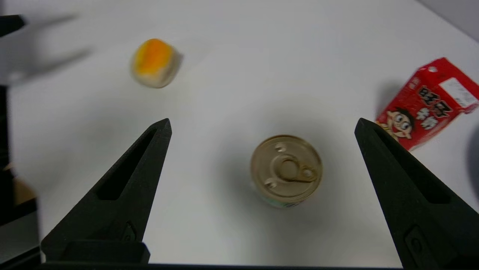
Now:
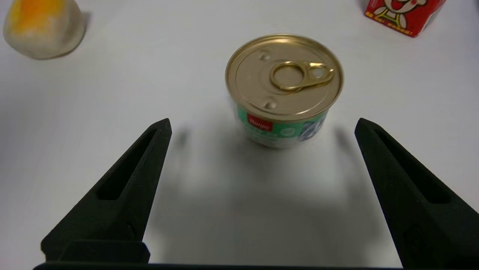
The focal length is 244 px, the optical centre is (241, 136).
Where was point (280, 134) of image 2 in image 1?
[272, 201]
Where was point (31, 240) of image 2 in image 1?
hidden
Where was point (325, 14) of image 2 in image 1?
[346, 110]
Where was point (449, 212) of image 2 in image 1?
on the gripper
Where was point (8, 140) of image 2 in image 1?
[119, 140]
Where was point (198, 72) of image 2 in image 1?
[241, 130]
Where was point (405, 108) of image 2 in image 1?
[366, 206]
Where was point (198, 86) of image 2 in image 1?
[238, 142]
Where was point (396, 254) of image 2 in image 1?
out of view
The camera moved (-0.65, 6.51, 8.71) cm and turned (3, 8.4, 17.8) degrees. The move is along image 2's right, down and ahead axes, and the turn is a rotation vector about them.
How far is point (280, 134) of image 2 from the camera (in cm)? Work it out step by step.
Same point in image 1: (272, 201)
Lens distortion: small
Corrected for the turn = (272, 201) rotated by (-3, -8.4, -17.8) degrees = (257, 207)
Disparity in y = 207 - 134 = 73 px
Pixels from centre = 207 - 136 = 71 px
Depth = (focal length * move down - pixels from centre * move ahead) / disparity = (244 * 6.51 - 71 * 8.71) / 73 = (1588.44 - 618.41) / 73 = 970.03 / 73 = 13.3 cm
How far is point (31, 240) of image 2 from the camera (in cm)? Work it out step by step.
Same point in image 1: hidden, so can't triangulate
Depth by eye ~ 13.5 cm
